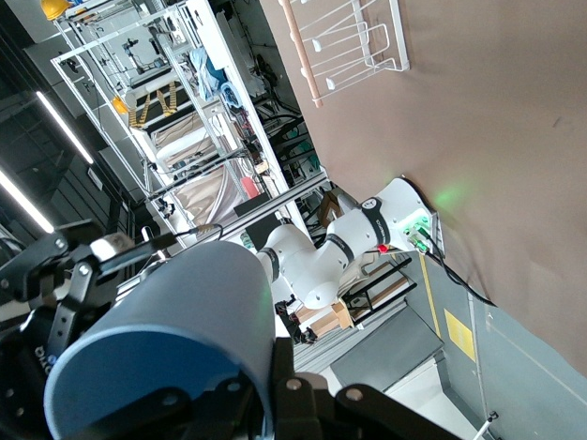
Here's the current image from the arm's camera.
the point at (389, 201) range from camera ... 0.96m
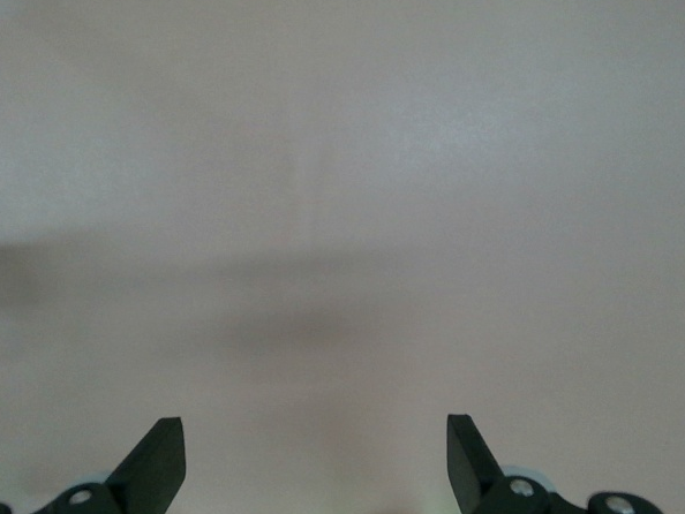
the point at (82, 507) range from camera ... 0.10m
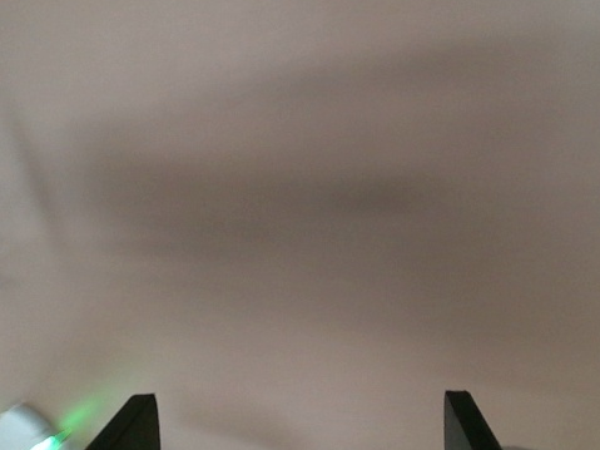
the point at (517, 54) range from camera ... 0.36m
